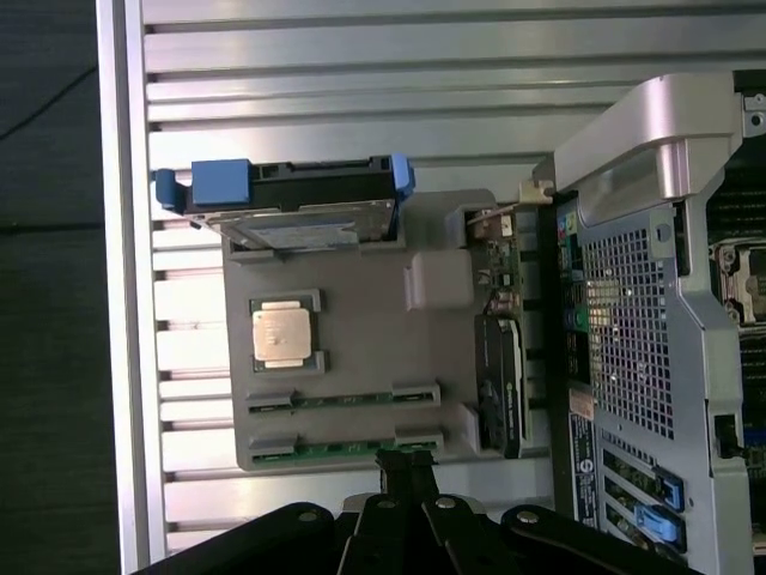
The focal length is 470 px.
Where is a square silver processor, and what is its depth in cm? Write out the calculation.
Position in the image: (280, 322)
Edge pixels: (280, 302), (283, 367)
Apparent size = sqrt((283 - 280)**2 + (367 - 302)**2) = 65 px
Real size ~ 4.9 cm
Distance = focal length * real size / apparent size = 470 * 4.9 / 65 = 35.4 cm
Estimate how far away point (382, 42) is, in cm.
38.5
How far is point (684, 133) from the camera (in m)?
0.21
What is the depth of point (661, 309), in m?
0.24
